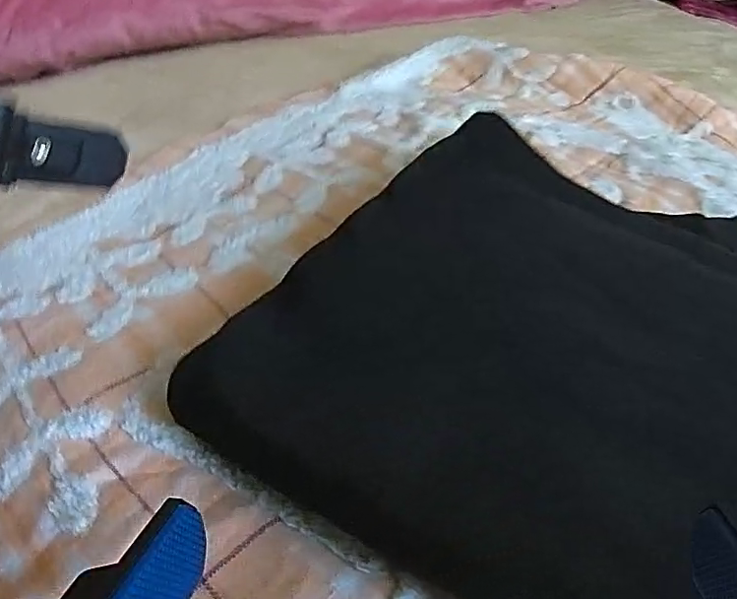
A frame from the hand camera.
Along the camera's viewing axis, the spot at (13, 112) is 111 mm out.
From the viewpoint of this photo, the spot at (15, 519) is 158 mm away.
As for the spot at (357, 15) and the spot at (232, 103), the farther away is the spot at (357, 15).
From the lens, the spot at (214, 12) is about 587 mm away.
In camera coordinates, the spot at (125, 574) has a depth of 83 mm.
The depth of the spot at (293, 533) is 162 mm.
